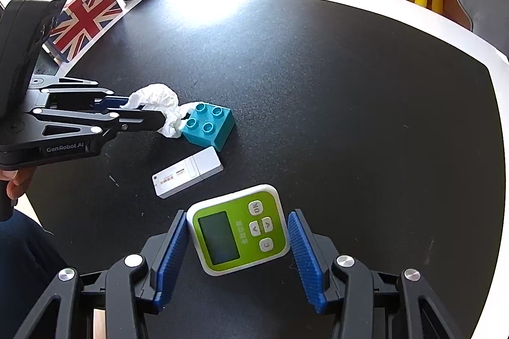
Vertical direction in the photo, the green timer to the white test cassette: up.
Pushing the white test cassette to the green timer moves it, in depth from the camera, closer
